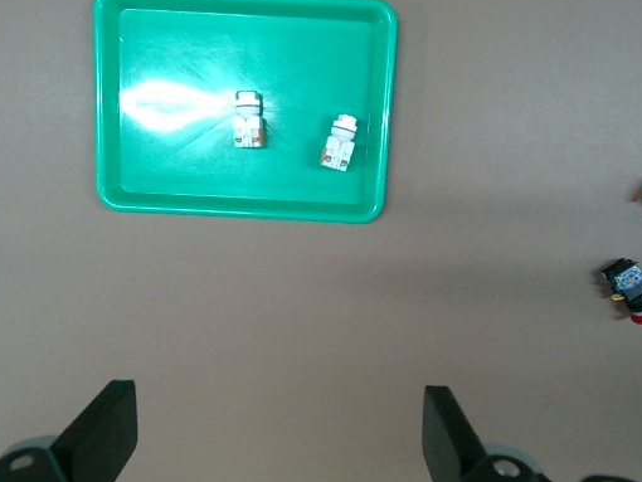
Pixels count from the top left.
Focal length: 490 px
The spot at pixel (19, 87) is how far from the camera in mm? Digits only.
Answer:
558
Is distance camera to the spot at pixel (10, 297) smaller than 500 mm? (Y/N)
Answer:
N
Q: distance between the tray at (156, 194) and the spot at pixel (394, 459) in mm? Digits only.
Answer:
471
Could you estimate how far the tray at (156, 194) is from the camera in mm? Digits only.
Answer:
588
Looking at this photo, what's the depth of the spot at pixel (580, 429) in mm? Digits only.
Answer:
670
Can you tell me which is farther away, the spot at pixel (394, 459) or the spot at pixel (322, 135)?
Answer:
spot at pixel (394, 459)
Is the spot at pixel (346, 16) less than 400 mm from the camera? (Y/N)
Answer:
N
From the spot at pixel (580, 429), how far is the spot at pixel (156, 269) in mm? Digits only.
Answer:
603
